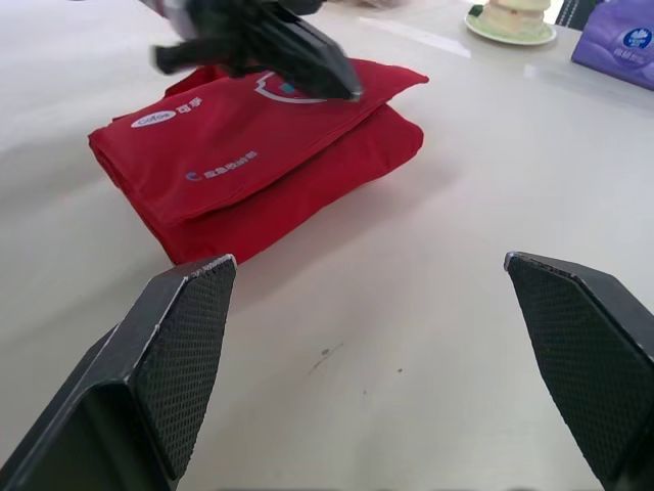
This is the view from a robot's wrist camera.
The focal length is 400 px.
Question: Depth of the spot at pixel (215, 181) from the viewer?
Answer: Approximately 8.9 inches.

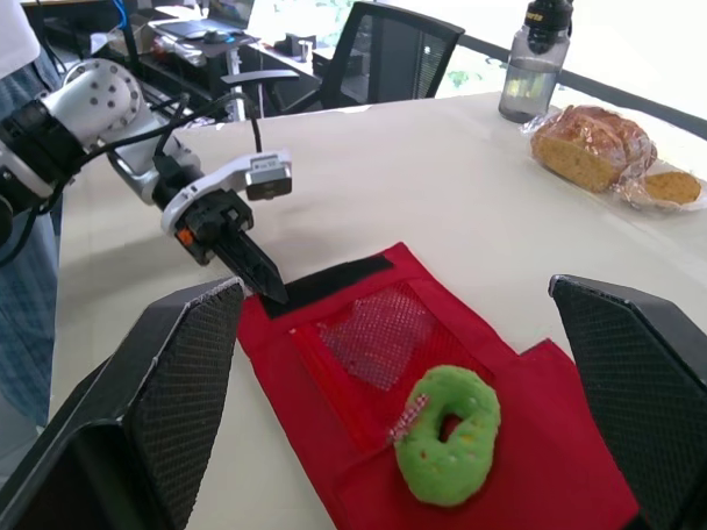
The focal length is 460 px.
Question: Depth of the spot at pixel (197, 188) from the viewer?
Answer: Approximately 14.5 inches.

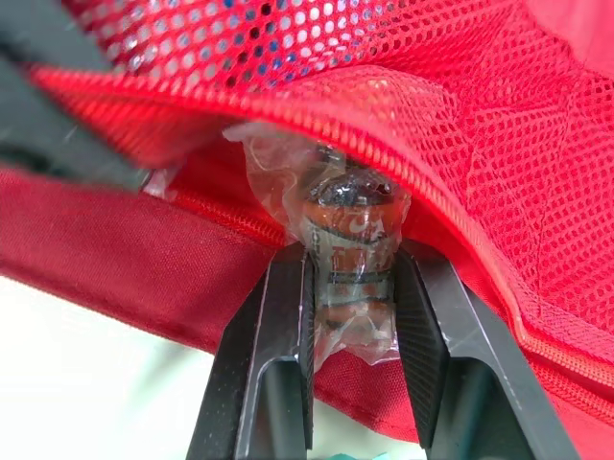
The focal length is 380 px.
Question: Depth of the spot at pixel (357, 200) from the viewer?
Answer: Approximately 3.1 inches.

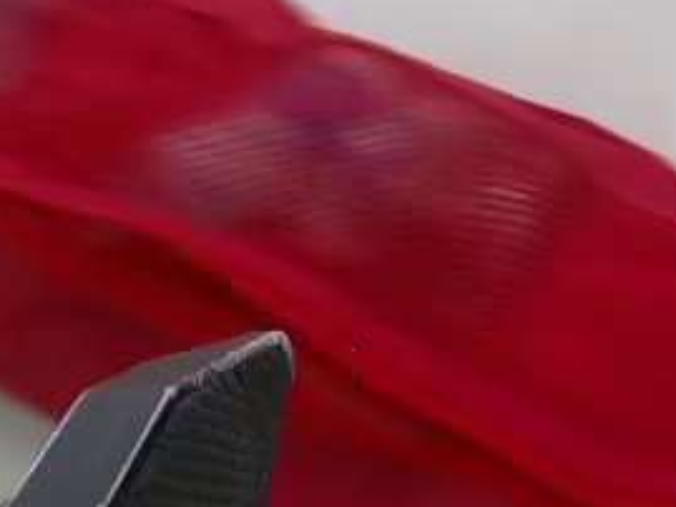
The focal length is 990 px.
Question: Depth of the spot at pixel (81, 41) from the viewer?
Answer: Approximately 13.2 inches.

